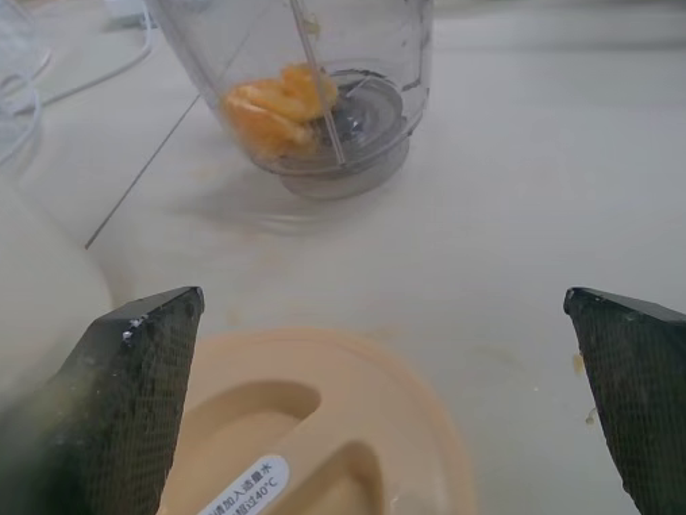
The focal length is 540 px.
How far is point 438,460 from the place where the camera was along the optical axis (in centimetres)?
15.3

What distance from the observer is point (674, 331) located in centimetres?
7.2

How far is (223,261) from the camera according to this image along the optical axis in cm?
26.2

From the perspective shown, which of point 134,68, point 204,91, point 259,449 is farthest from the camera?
point 134,68

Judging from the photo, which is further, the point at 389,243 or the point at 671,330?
the point at 389,243

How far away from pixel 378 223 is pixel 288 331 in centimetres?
8.2

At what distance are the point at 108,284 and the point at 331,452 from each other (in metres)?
0.170

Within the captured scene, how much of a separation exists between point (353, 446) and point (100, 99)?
0.352 m

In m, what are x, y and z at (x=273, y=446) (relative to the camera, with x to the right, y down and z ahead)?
(-0.021, 0.057, 0.160)

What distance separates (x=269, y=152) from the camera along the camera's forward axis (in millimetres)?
248

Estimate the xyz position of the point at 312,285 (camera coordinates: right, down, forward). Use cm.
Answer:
(-1.4, 1.3, 23.9)

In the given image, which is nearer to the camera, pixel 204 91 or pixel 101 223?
pixel 204 91

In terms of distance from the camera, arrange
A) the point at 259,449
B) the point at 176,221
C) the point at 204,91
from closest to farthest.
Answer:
the point at 259,449
the point at 204,91
the point at 176,221

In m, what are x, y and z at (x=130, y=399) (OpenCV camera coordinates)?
(-0.027, 0.018, 0.067)

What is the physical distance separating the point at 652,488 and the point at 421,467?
0.085m

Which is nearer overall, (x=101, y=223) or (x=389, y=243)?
(x=389, y=243)

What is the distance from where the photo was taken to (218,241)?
0.273 metres

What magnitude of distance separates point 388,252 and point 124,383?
0.183 meters

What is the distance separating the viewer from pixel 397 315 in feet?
0.711

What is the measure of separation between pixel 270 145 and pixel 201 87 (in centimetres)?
3.9

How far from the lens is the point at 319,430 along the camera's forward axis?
0.163 m

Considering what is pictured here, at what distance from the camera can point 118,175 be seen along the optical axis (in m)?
0.332

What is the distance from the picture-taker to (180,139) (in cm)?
34.0
